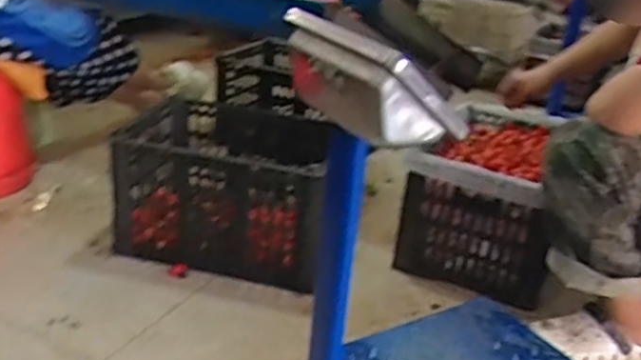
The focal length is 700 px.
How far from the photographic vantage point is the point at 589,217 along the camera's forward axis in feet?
3.833

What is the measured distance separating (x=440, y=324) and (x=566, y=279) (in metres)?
0.255

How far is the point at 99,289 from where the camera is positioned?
1.420 meters

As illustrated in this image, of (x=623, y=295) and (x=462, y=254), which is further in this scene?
(x=462, y=254)

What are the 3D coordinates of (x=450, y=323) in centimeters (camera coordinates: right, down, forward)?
(23.5, 25.9, 127.0)

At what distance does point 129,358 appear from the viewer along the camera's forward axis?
126.3 cm

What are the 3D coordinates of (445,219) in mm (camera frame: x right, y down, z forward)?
(269, 85, 1508)

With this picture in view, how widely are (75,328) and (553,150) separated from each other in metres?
0.921

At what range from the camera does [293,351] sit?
128.1cm

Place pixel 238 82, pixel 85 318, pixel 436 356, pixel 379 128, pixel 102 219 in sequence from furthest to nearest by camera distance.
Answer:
pixel 238 82 > pixel 102 219 > pixel 85 318 > pixel 436 356 > pixel 379 128

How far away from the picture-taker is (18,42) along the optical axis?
5.243ft

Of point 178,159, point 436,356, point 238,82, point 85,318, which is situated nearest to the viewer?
point 436,356

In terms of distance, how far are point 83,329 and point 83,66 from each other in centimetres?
76.9

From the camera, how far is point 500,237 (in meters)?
1.465

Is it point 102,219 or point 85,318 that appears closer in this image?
point 85,318

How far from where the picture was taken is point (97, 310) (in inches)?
53.66

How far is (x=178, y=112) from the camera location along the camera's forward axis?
67.29 inches

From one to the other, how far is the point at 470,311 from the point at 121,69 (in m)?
1.168

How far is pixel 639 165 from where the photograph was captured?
1.166m

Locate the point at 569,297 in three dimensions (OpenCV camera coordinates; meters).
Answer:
(0.473, 0.223, 1.330)

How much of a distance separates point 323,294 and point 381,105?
33.1 centimetres

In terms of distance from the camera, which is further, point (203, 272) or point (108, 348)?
point (203, 272)

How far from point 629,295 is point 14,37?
139.5 centimetres
